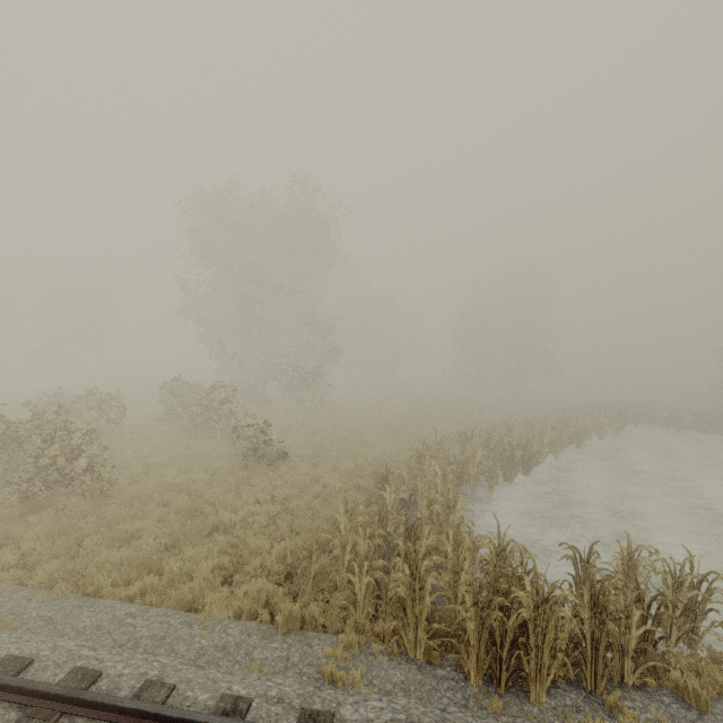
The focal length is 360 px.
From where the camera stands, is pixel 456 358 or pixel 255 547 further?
pixel 456 358

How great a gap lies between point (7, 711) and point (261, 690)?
2909mm

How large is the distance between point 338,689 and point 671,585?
633cm

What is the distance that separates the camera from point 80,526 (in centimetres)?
926

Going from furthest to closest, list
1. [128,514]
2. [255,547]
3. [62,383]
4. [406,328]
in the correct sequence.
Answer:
[406,328] > [62,383] > [128,514] > [255,547]

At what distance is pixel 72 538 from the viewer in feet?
28.1

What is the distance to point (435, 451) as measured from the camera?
45.6 ft

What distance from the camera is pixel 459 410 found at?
31719mm

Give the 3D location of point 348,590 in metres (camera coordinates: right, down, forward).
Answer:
(-0.23, 4.07, 6.44)

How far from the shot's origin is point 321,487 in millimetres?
12336

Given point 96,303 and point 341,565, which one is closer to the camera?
point 341,565

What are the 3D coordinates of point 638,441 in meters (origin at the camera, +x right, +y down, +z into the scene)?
(19.52, 5.60, 25.44)

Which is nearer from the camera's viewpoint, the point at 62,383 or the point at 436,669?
the point at 436,669

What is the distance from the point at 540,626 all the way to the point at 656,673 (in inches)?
98.6

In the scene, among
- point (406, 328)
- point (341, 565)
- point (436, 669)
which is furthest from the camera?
point (406, 328)

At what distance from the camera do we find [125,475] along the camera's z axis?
40.9ft

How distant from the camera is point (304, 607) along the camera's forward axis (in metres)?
6.83

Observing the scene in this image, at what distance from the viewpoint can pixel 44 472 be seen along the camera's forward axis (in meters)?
10.1
